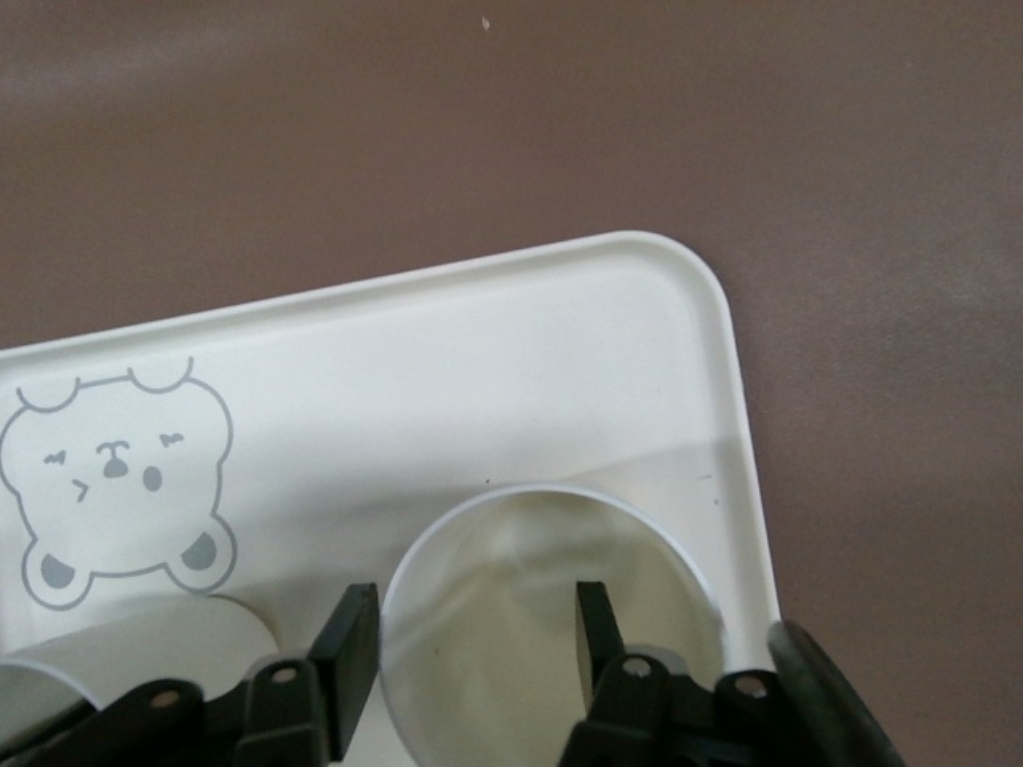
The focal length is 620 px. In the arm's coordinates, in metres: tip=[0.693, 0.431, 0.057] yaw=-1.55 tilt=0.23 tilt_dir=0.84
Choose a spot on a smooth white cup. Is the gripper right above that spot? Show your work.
Smooth white cup: pixel (477, 622)
Going straight down, the gripper lands at: (501, 572)
Gap right in the picture ≈ -0.004 m
Gap up in the picture ≈ -0.011 m
Picture right, in the arm's axes = (cos(yaw), sin(yaw)) = (cos(-1.55), sin(-1.55)) = (0.021, -1.000)
Picture up, in the arm's axes = (-sin(yaw), cos(yaw)) = (1.000, 0.021)
Move = gap right × picture right + gap up × picture up = -0.004 × (0.021, -1.000) + (-0.011) × (1.000, 0.021) = (-0.011, 0.004) m
Target = tip + move = (0.693, 0.431) + (-0.011, 0.004) = (0.682, 0.435) m
Length of the move = √((-0.011)² + 0.004²) = 0.012 m
Lined up (within 0.02 m)? 0.012 < 0.02, so yes
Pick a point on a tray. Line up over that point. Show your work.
Tray: pixel (278, 440)
Going straight down, the gripper lands at: (501, 572)
Gap right in the picture ≈ -0.087 m
Gap up in the picture ≈ 0.043 m
Picture right, in the arm's axes = (cos(yaw), sin(yaw)) = (cos(-1.55), sin(-1.55)) = (0.021, -1.000)
Picture up, in the arm's axes = (-sin(yaw), cos(yaw)) = (1.000, 0.021)
Move = gap right × picture right + gap up × picture up = -0.087 × (0.021, -1.000) + 0.043 × (1.000, 0.021) = (0.041, 0.088) m
Target = tip + move = (0.693, 0.431) + (0.041, 0.088) = (0.734, 0.519) m
Length of the move = √(0.041² + 0.088²) = 0.097 m
Already lined up (within 0.02 m)? 0.097 ≥ 0.02, so no
